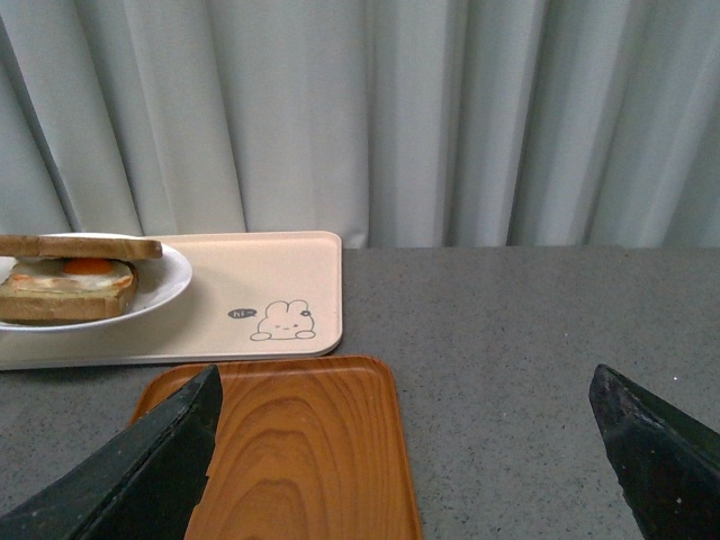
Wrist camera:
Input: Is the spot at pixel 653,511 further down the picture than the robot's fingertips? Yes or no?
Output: Yes
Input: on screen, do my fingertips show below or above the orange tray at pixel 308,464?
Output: Above
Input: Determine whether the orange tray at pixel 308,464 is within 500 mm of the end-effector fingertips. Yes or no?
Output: Yes
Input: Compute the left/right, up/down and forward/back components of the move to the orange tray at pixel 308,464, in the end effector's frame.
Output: 48 mm to the left, 226 mm down, 147 mm forward
